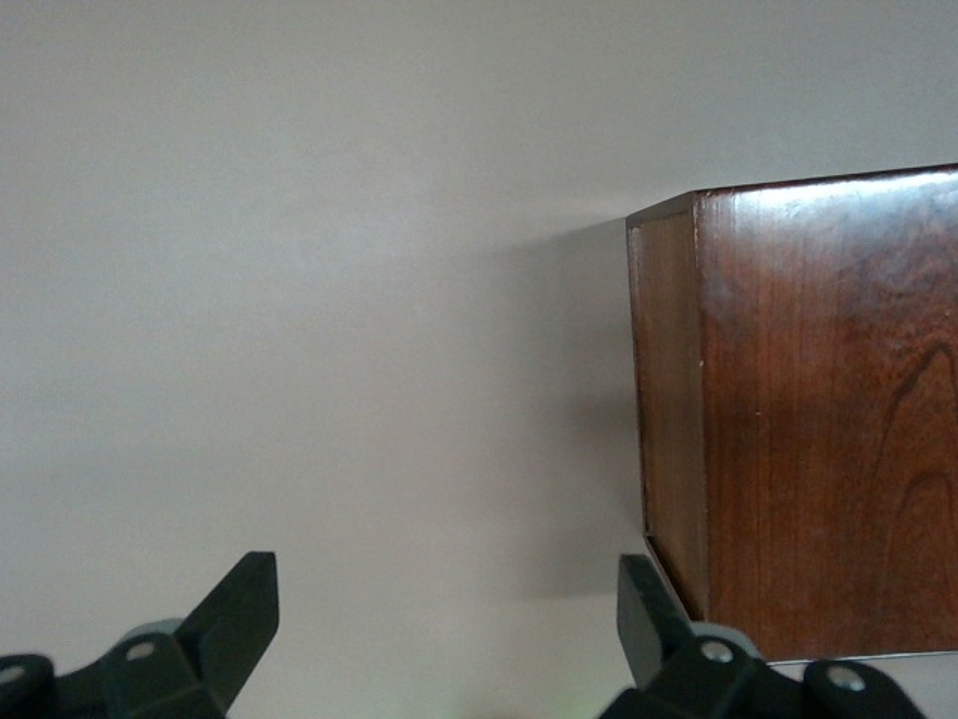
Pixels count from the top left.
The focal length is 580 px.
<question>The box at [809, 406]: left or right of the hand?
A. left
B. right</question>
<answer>B</answer>
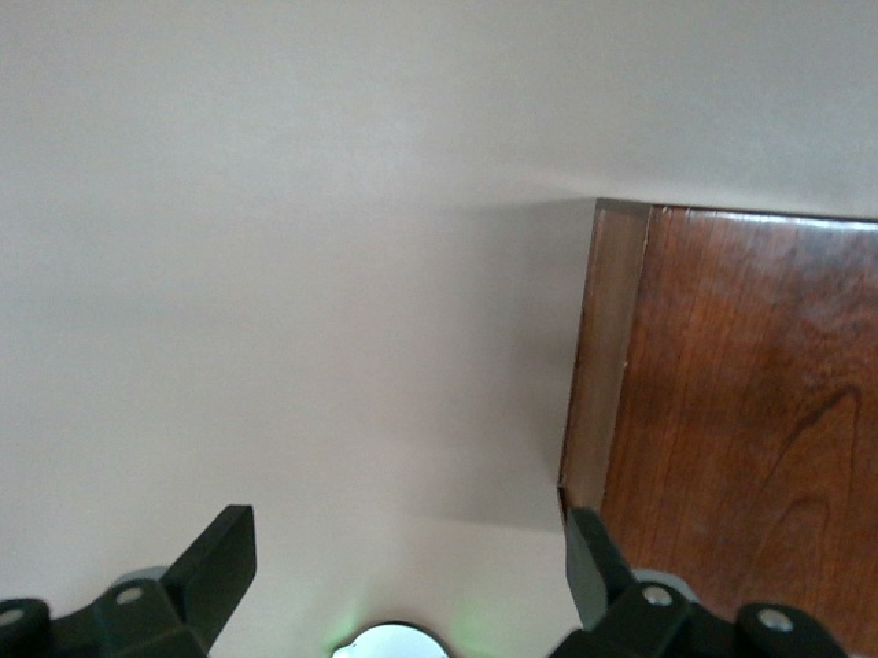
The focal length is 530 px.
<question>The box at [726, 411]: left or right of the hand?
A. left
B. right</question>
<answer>B</answer>
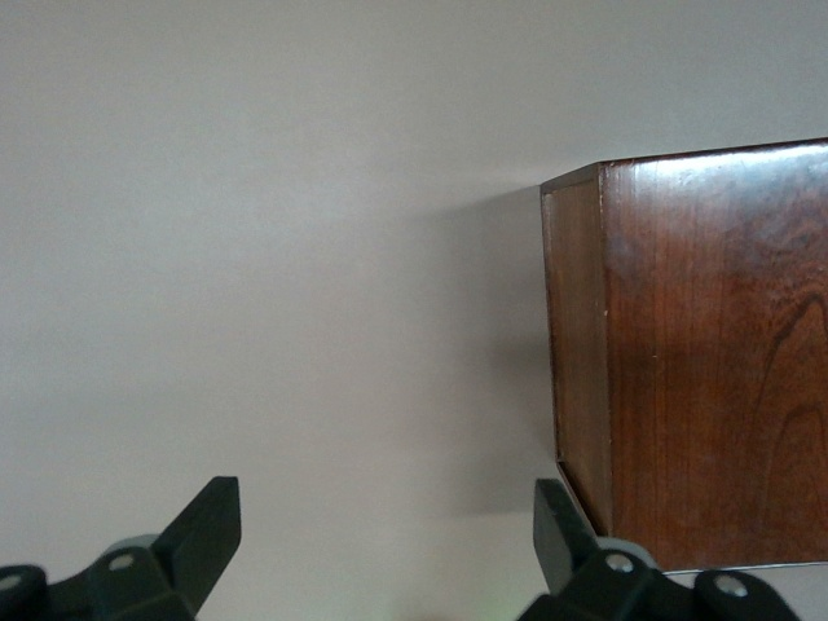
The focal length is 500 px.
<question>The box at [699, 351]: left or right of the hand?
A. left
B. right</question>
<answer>B</answer>
